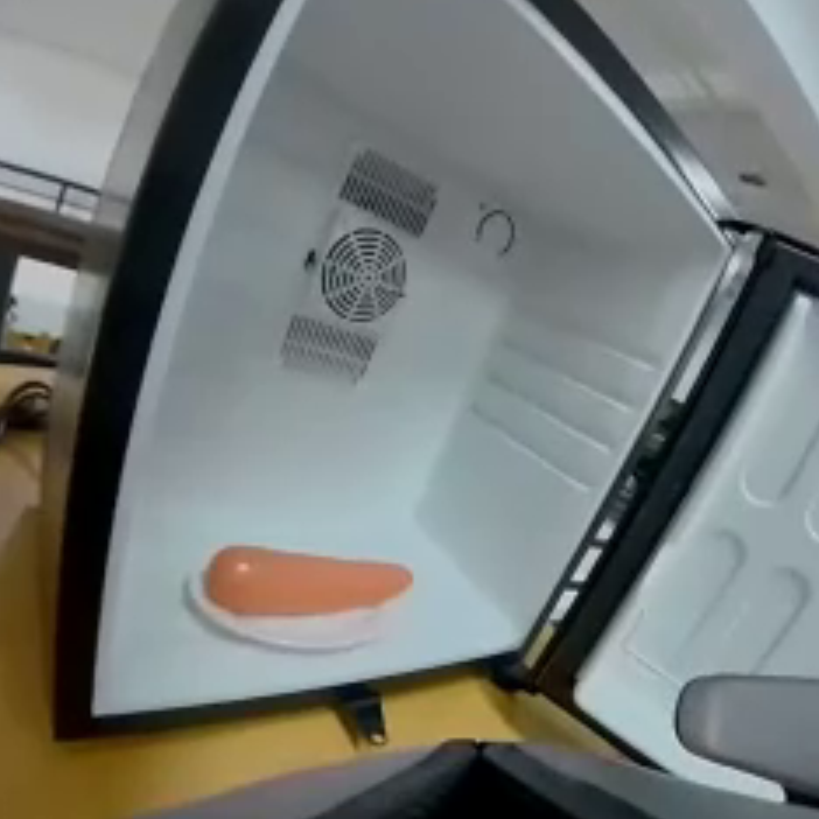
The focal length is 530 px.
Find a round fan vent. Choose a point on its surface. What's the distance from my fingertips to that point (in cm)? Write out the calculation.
Where the fingertips would meet: pixel (508, 727), depth ≈ 11.0 cm
Round fan vent: pixel (365, 271), depth ≈ 45.1 cm
Forward = object depth - fingertip depth = 45.1 - 11.0 = 34.1 cm
Right of the fingertips ≈ -10.4 cm
Down from the fingertips ≈ -24.6 cm
Distance = sqrt(forward^2 + right^2 + down^2) = sqrt(34.1^2 + (-10.4)^2 + (-24.6)^2) = 43.3 cm
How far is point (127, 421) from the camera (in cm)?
19.7
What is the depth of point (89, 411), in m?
0.19
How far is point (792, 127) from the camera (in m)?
1.53
